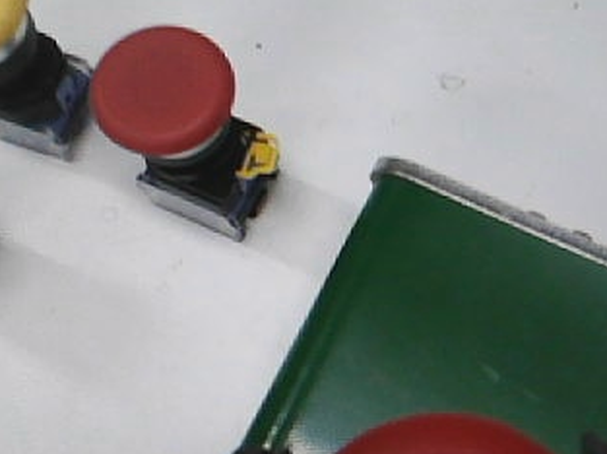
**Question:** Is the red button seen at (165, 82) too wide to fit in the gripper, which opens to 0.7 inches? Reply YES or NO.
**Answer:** YES

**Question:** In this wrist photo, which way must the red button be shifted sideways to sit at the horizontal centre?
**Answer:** Right

